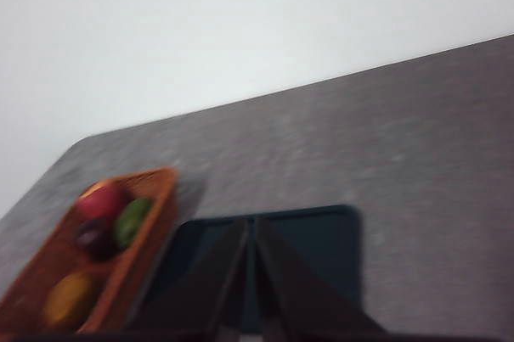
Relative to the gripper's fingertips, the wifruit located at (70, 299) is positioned 215 mm left, 279 mm down and 259 mm forward.
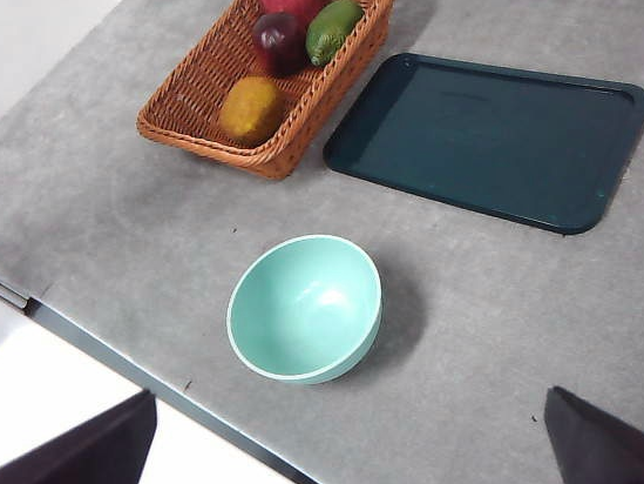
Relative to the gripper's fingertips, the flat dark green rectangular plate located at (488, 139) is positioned 125 mm right, 15 mm up and 392 mm forward.
